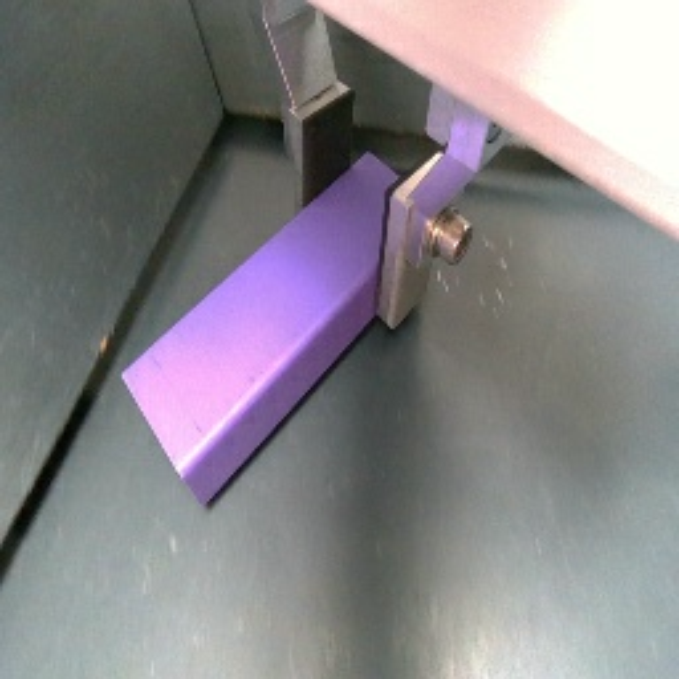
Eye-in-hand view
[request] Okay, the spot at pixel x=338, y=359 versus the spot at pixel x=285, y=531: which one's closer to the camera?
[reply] The spot at pixel x=285, y=531, by the look of it.
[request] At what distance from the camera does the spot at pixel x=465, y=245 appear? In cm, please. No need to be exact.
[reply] Roughly 12 cm from the viewpoint.
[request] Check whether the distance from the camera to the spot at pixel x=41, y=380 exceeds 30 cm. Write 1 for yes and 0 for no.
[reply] 0
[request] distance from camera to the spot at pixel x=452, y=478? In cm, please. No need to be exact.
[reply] About 12 cm from the camera.
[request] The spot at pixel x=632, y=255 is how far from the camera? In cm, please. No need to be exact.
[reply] It's 16 cm away.
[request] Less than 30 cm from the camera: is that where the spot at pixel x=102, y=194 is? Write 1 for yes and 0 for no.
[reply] 1
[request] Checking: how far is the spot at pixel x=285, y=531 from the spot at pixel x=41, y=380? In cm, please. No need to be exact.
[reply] They're about 8 cm apart.
